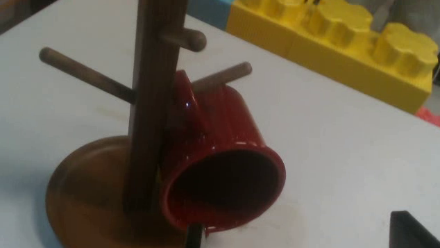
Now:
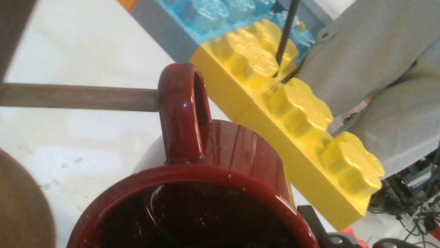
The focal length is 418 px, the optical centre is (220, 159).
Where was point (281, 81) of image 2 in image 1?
[313, 3]
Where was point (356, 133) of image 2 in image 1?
[398, 20]
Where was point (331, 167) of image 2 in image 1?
[386, 61]
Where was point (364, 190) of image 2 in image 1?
[424, 69]
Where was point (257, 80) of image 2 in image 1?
[291, 13]
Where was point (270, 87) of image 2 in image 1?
[305, 13]
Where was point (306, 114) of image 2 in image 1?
[346, 24]
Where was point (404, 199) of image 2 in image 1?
out of view
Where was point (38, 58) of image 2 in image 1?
hidden
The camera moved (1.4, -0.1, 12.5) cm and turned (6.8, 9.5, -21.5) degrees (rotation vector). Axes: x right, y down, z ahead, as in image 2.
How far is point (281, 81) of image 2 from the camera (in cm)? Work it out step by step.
Match in image 1: (313, 3)
Lens distortion: small
With the camera's turn undone = (313, 3) rotated by (-6.8, -9.5, 21.5) degrees = (280, 89)
Disparity in y = 89 − 81 = 8 px, too small to triangulate
Estimated depth ≈ 93.6 cm
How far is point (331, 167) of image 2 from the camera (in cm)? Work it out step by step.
Match in image 1: (386, 61)
Lens distortion: small
With the camera's turn undone = (386, 61) rotated by (-6.8, -9.5, 21.5) degrees = (323, 165)
Disparity in x = 323 − 331 = -8 px, too small to triangulate
Estimated depth ≈ 79.7 cm
